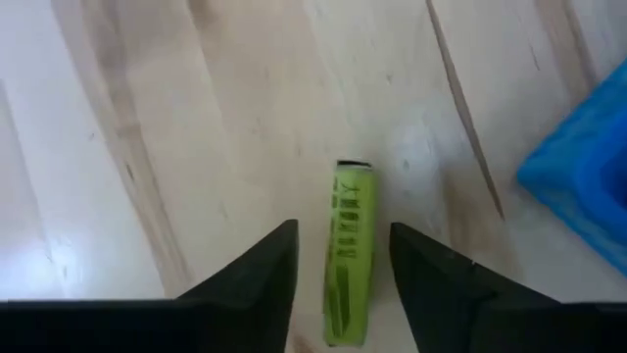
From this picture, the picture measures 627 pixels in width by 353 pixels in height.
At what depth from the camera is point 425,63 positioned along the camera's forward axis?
117 millimetres

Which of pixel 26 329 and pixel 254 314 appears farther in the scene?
pixel 254 314

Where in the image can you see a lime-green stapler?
(350, 250)

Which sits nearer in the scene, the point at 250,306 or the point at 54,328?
the point at 54,328

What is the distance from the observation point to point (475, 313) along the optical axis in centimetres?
5.8

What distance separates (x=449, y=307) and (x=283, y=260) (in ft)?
0.128

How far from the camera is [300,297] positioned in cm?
11.7

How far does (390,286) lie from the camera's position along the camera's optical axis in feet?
0.373

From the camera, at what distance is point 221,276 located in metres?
0.067

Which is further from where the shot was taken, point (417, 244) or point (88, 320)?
point (417, 244)

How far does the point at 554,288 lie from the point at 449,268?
7.1 cm

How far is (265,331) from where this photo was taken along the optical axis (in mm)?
65

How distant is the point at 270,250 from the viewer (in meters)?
0.080

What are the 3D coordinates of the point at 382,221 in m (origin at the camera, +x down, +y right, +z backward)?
(0.015, 0.024, -0.117)

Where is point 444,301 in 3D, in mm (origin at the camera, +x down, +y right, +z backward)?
(26, 28, -69)

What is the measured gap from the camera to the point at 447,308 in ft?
0.224

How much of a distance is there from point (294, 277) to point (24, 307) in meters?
0.066
